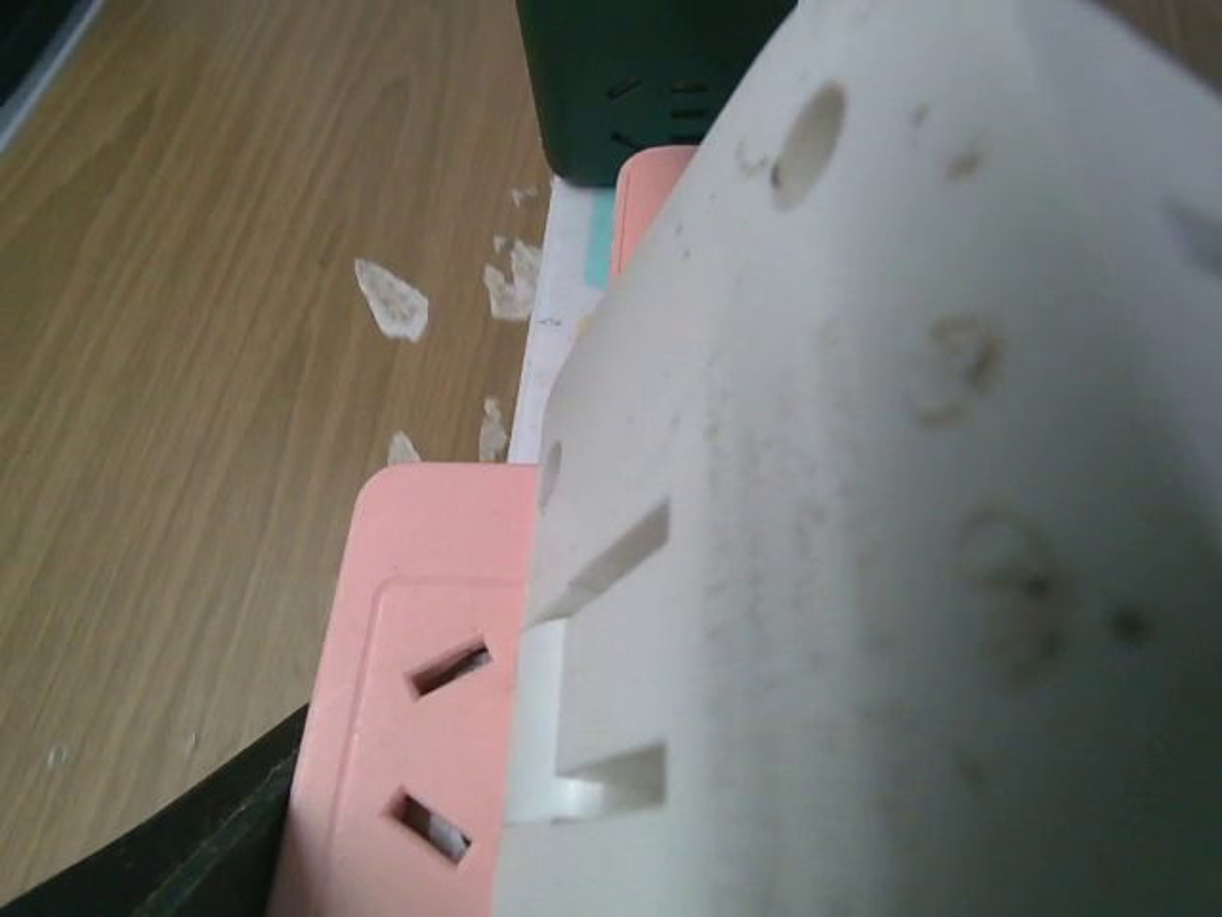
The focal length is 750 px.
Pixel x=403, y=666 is 9.0 cm above the table.
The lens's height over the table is 16.0 cm.
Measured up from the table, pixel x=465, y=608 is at 9.0 cm.
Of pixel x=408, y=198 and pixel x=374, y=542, pixel x=408, y=198 is lower.
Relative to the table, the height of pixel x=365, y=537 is 9.1 cm.
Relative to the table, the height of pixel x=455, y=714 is 9.0 cm.
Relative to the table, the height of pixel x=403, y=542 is 9.1 cm.
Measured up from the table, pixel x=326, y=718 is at 9.0 cm.
